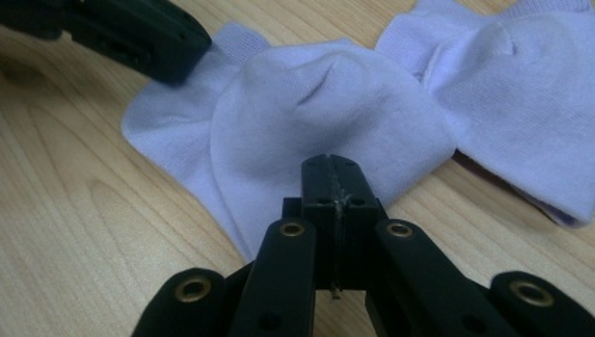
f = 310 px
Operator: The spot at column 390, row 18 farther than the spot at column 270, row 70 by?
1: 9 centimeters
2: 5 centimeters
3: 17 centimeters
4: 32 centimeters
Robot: 2
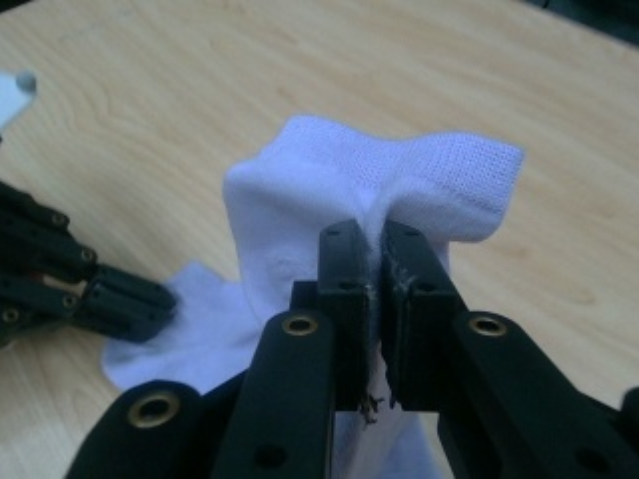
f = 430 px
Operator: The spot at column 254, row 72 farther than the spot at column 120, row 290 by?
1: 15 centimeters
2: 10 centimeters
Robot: 1
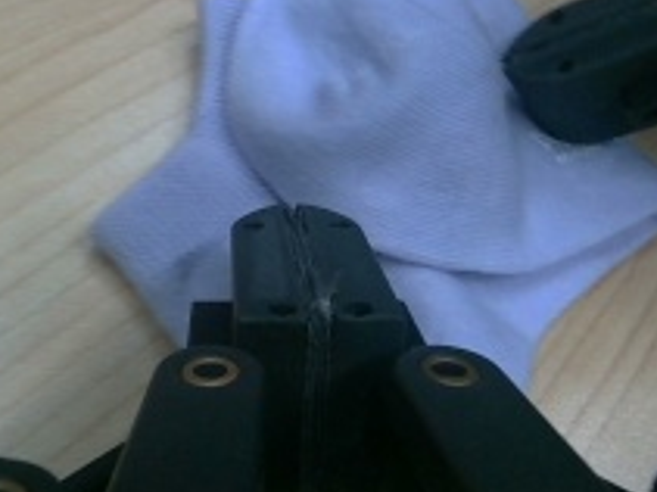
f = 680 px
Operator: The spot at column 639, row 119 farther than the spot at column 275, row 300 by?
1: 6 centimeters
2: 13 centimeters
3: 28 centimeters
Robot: 1
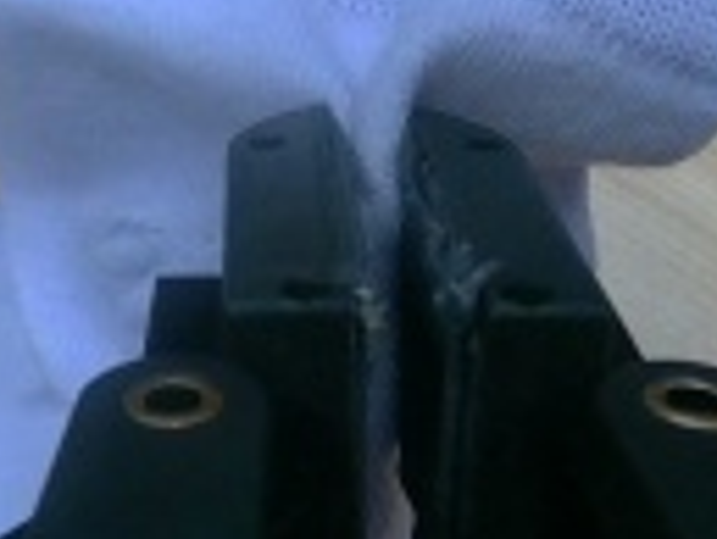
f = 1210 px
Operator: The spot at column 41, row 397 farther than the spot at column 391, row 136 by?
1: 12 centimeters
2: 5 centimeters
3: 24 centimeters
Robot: 1
